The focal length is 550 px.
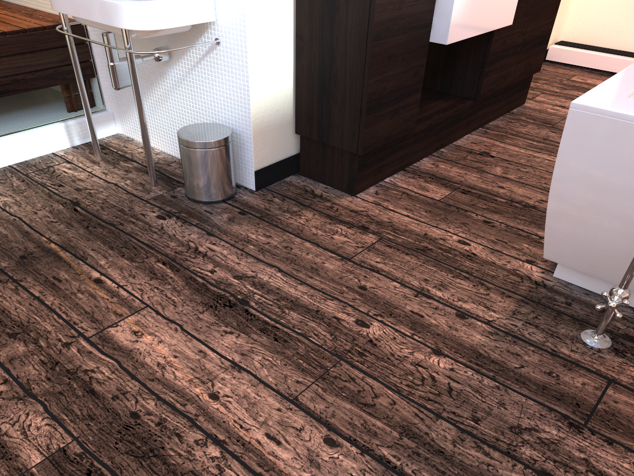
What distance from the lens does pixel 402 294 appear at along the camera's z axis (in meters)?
1.81

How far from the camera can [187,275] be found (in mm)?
1863

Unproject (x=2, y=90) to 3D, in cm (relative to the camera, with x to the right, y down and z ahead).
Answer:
(-139, -75, 242)

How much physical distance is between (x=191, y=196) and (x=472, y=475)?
1554 mm

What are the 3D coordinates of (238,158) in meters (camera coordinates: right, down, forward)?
(-0.34, -0.44, 2.37)

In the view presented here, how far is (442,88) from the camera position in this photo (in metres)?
2.99

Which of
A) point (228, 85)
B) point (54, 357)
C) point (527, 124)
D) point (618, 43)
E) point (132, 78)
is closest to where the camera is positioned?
point (54, 357)

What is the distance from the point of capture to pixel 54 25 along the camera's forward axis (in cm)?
248

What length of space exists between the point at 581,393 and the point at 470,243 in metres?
0.75

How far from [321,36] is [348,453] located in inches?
60.5

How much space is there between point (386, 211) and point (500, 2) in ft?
3.56

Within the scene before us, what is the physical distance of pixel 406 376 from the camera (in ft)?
4.95

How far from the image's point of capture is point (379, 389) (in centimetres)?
147

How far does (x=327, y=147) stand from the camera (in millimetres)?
2355

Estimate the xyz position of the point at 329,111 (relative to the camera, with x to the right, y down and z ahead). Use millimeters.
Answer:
(52, -603, 2237)

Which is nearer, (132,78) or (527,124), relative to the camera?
(132,78)

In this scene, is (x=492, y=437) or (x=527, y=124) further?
(x=527, y=124)

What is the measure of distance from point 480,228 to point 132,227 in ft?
4.47

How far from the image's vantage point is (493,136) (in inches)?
119

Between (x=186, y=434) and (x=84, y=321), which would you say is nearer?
(x=186, y=434)

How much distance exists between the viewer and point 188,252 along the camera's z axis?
77.9 inches

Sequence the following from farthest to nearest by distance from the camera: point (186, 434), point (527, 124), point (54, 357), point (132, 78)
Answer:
point (527, 124) > point (132, 78) > point (54, 357) > point (186, 434)

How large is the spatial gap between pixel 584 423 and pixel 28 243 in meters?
1.90
